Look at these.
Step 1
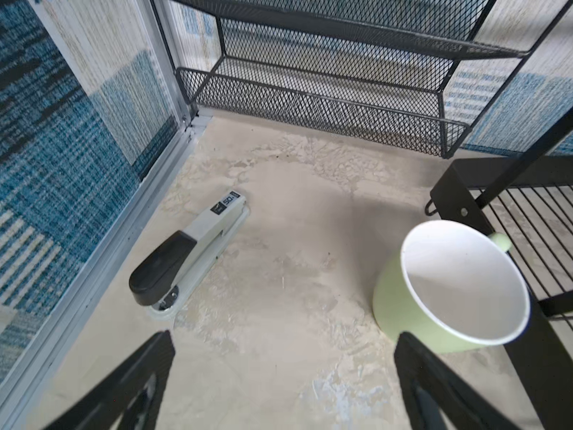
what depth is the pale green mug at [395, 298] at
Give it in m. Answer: About 0.186m.
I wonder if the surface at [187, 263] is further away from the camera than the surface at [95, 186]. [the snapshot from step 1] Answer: Nope.
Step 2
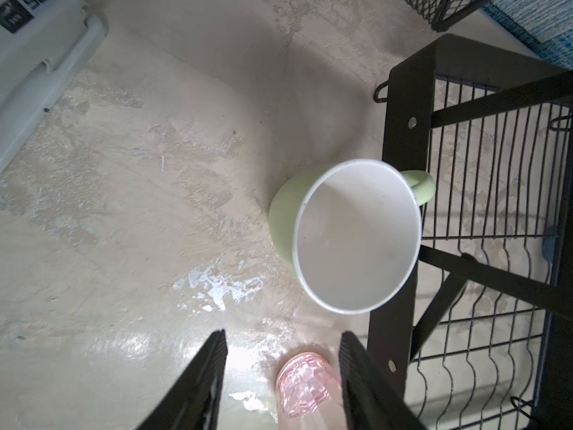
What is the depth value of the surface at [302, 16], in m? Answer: About 0.212m.
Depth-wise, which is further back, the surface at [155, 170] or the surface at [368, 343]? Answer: The surface at [368, 343].
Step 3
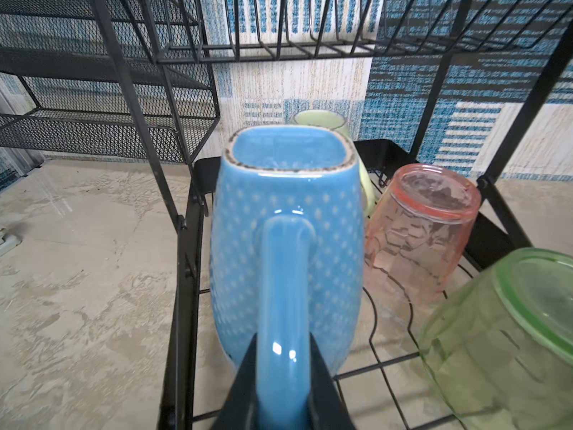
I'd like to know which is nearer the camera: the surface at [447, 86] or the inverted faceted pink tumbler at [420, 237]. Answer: The inverted faceted pink tumbler at [420, 237].
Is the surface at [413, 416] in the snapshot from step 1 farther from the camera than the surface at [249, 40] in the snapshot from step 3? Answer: Nope.
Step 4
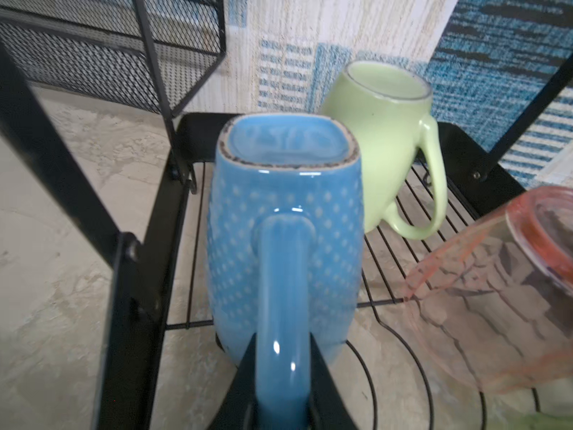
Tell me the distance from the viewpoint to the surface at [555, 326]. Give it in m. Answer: About 0.099m.
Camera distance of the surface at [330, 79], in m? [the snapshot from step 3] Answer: About 0.357m.
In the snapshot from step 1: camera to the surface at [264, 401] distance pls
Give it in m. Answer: About 0.211m.
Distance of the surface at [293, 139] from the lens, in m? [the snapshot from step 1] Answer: About 0.394m.
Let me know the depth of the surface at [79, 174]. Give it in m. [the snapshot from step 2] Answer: About 0.177m.
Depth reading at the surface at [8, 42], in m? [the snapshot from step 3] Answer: About 0.333m.
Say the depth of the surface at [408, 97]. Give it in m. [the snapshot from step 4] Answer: About 0.133m.
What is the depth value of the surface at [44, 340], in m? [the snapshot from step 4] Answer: About 0.155m.
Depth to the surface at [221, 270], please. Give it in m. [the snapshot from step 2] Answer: About 0.216m.
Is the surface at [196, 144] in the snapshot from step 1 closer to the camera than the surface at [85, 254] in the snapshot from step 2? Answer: Nope.
